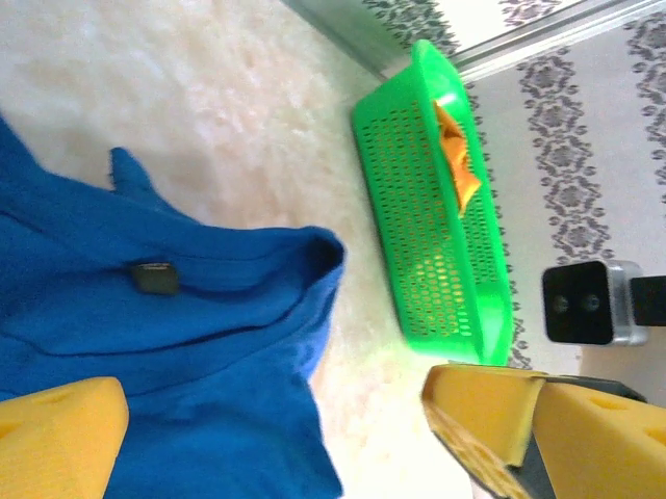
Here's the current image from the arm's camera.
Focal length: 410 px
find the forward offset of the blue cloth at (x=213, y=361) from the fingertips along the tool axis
The blue cloth at (x=213, y=361) is 7.4cm ahead.
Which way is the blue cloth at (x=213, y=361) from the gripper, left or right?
It's left for the blue cloth at (x=213, y=361).
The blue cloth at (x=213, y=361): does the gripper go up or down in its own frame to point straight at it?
Move down.
